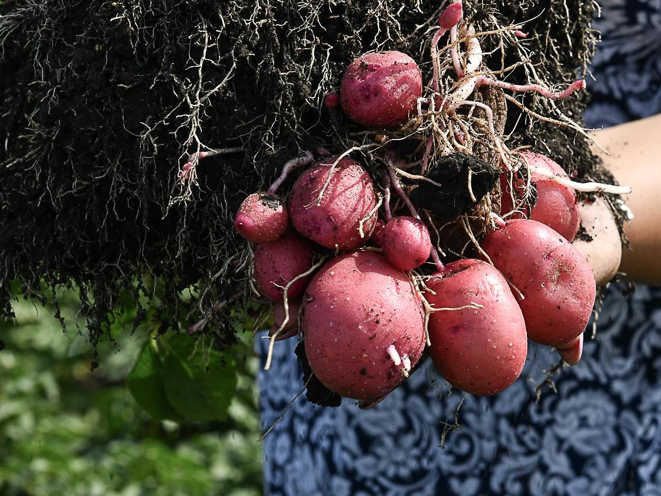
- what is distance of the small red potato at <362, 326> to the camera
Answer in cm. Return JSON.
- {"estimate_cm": 50.3}
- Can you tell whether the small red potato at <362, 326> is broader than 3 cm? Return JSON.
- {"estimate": true}
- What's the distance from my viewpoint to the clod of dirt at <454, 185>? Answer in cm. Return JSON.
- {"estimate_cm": 52.2}
